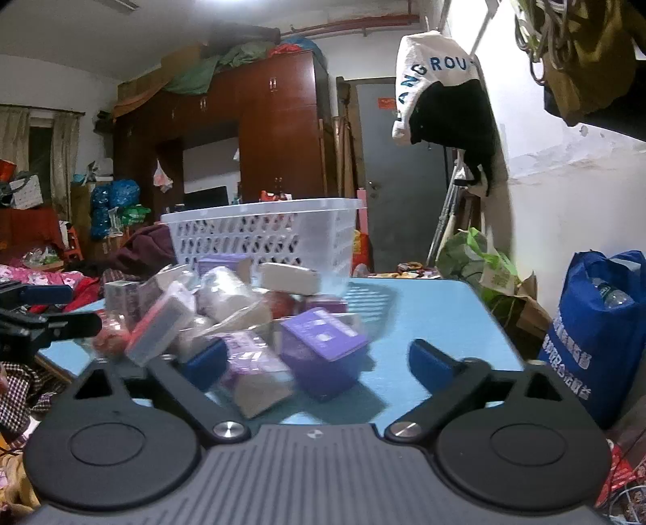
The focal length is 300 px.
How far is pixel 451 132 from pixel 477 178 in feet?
0.836

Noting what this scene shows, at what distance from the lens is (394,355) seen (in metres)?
0.236

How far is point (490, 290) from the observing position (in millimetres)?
796

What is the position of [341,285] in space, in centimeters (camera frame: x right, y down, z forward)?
(2.9, 2.1, 40.8)

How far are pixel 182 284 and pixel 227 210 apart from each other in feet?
0.365

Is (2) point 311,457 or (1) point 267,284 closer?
(2) point 311,457

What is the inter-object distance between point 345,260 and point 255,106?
2.586 m

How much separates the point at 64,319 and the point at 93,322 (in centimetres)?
2.3

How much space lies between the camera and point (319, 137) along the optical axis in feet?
7.785

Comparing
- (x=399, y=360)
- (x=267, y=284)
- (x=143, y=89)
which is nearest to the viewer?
(x=399, y=360)

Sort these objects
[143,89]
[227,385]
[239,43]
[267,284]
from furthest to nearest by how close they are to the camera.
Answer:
[143,89], [239,43], [267,284], [227,385]

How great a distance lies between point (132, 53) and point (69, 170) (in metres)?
1.708

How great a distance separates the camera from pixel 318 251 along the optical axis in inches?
13.55

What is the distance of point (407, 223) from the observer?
8.741 feet

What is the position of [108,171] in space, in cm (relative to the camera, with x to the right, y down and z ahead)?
(-272.7, -126.9, 303.6)

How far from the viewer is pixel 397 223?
8.811 ft

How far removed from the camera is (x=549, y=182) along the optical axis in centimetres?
67.5

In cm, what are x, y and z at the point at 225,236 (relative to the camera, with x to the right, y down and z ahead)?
(-11.9, -4.2, 36.7)

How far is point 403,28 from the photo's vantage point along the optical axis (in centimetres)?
237.6

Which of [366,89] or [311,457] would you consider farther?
[366,89]

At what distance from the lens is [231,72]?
2396 mm

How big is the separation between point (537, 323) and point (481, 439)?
74.5cm

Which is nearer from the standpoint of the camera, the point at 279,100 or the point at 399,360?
the point at 399,360
